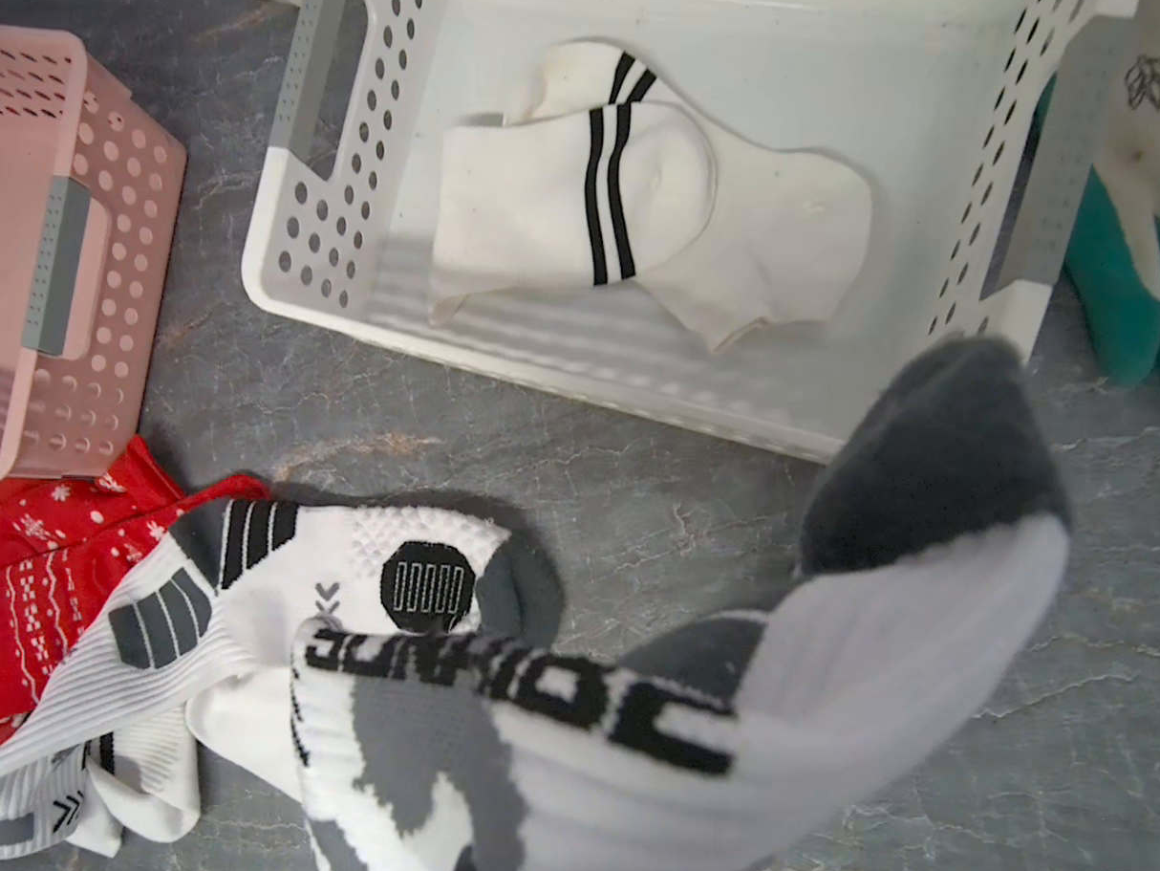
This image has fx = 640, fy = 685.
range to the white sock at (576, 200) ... 0.310m.
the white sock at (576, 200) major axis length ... 0.134m.
